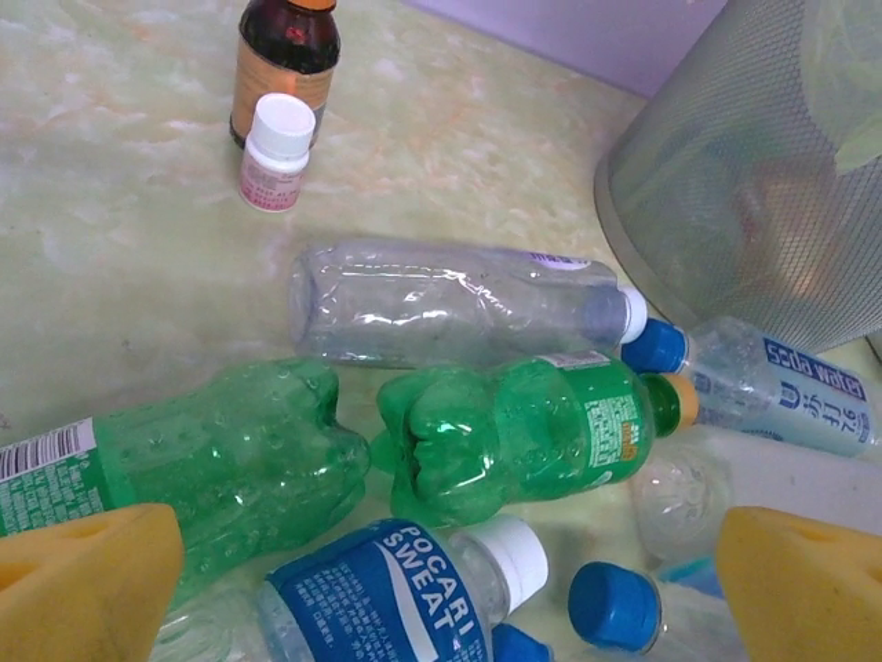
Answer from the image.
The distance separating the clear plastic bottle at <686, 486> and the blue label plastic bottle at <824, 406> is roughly 4.1 inches.
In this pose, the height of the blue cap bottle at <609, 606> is 1.6 inches.
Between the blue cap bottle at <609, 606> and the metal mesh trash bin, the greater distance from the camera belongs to the metal mesh trash bin.
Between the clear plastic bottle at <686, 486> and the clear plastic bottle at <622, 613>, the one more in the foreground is the clear plastic bottle at <622, 613>.
